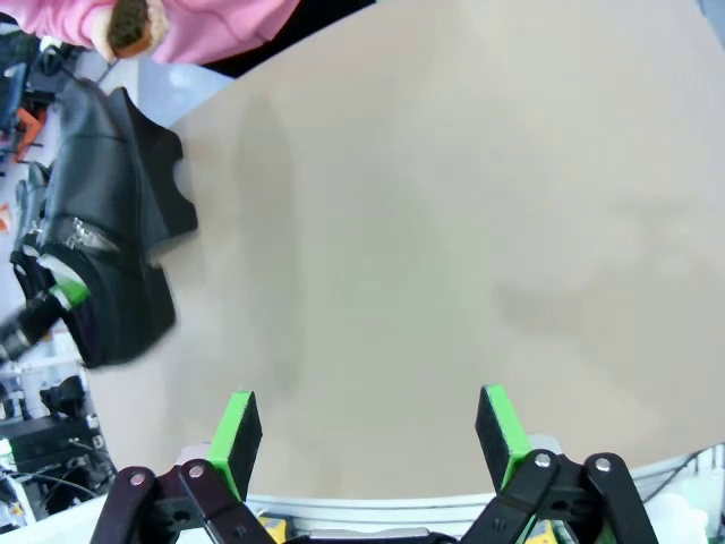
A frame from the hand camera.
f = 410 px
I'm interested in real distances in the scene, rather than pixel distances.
Operator: Give an estimate of the distance between point (394,373) and point (655,440).
Robot: approx. 0.301 meters
Operator: Quick one: point (655,440) or point (39,438), which is farther out from the camera?
Robot: point (39,438)
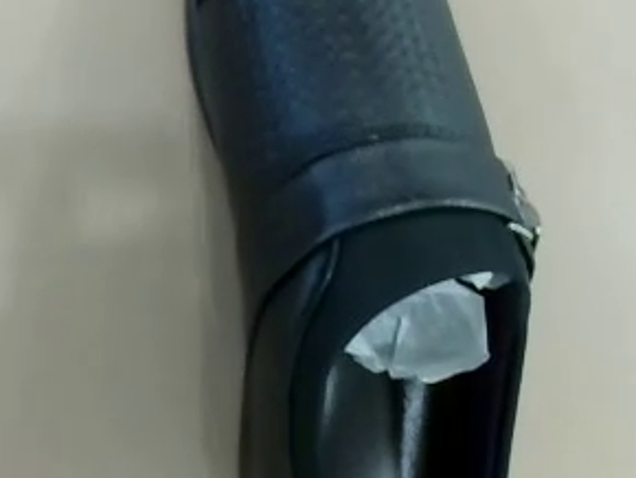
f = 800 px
Operator: Give an estimate of the distance between point (273,137) and the shoe at pixel (365,218).
Robot: approx. 0.039 meters
Operator: Quick one: the shoe at pixel (365,218) or point (14,329), which is farther out from the camera?
Robot: point (14,329)
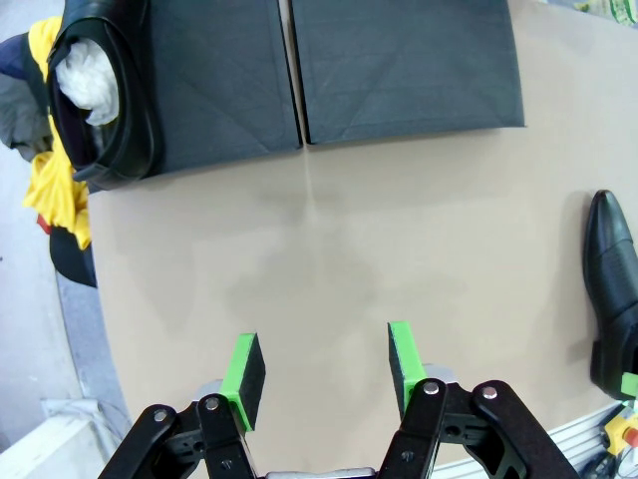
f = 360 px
Operator: Give an estimate of the distance between the stand at pixel (399,70) and point (20,262).
Robot: approx. 1.763 meters
Operator: Quick one: the stand at pixel (399,70) or point (20,262), which is farther out from the camera?
Robot: point (20,262)
